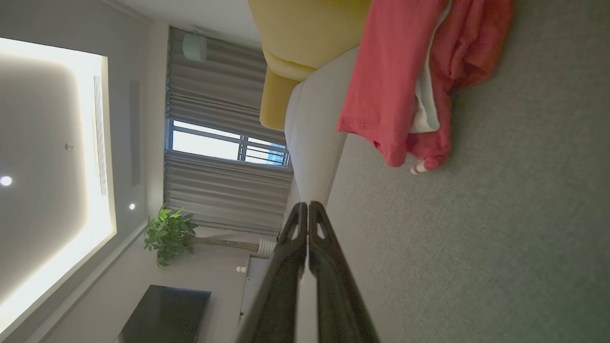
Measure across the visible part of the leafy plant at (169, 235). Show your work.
Actual size ≈ 71.2 cm
Opposite edges: (165, 265), (173, 213)
Apparent size = √((173 - 165)² + (265 - 213)²) = 53 px
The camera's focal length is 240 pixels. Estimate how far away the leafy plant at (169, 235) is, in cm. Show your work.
Depth = focal length × actual size / apparent size = 240 × 71.2 / 53 = 322.4 cm
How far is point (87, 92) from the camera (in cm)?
224.8
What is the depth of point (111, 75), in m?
2.53
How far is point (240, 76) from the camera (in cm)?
329.5
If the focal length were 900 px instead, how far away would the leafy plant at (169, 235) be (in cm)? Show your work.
Depth = focal length × actual size / apparent size = 900 × 71.2 / 53 = 1209.1 cm
